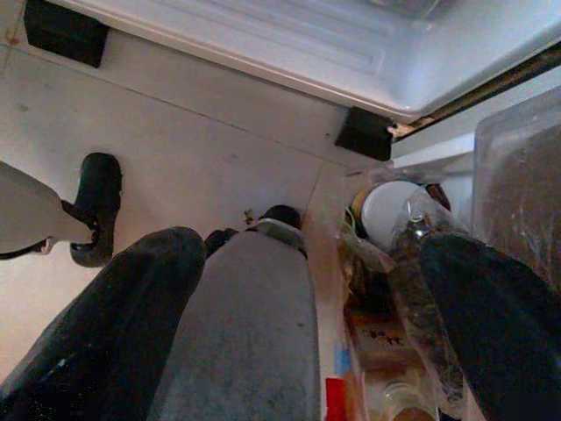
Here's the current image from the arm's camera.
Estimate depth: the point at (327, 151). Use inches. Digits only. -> 23.3
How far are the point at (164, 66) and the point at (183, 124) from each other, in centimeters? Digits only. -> 9.6
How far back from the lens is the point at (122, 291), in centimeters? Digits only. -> 6.7
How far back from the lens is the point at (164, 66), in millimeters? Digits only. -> 574
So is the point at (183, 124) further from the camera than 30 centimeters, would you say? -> Yes.
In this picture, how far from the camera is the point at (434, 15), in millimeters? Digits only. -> 446
